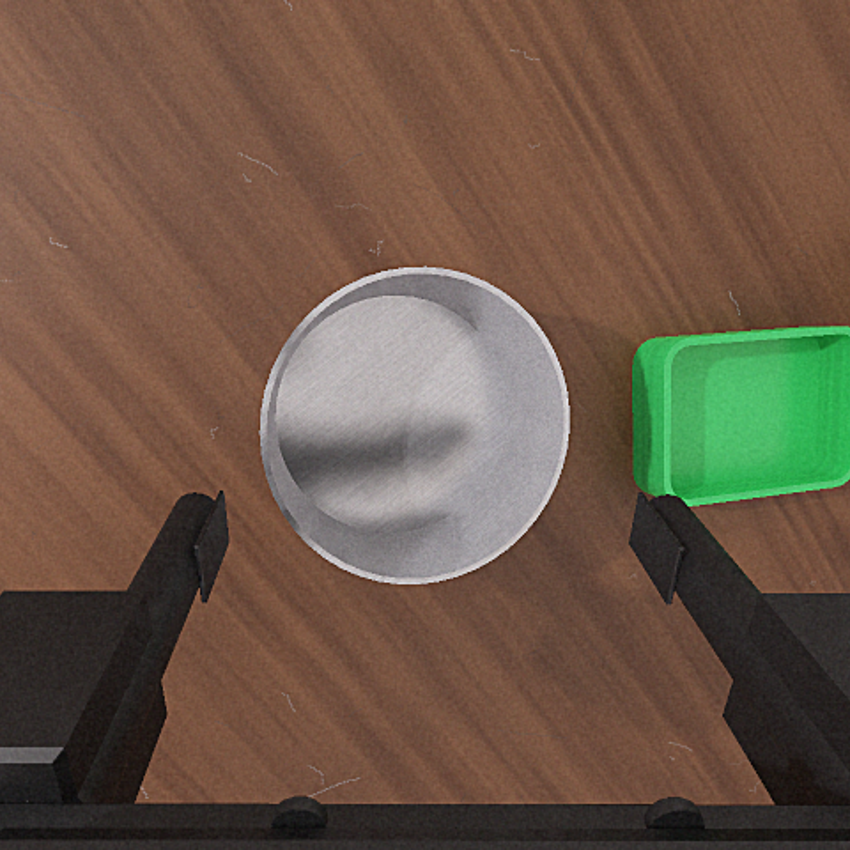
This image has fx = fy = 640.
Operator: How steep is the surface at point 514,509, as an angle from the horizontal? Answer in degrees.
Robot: 83
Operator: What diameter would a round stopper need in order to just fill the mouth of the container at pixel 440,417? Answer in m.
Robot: 0.069
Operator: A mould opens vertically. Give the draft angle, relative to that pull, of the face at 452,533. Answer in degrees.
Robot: 7
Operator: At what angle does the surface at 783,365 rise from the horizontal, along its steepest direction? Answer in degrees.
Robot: 0
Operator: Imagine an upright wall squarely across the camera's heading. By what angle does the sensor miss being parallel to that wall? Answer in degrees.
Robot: 72
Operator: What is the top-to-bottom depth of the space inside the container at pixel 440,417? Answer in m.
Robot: 0.026
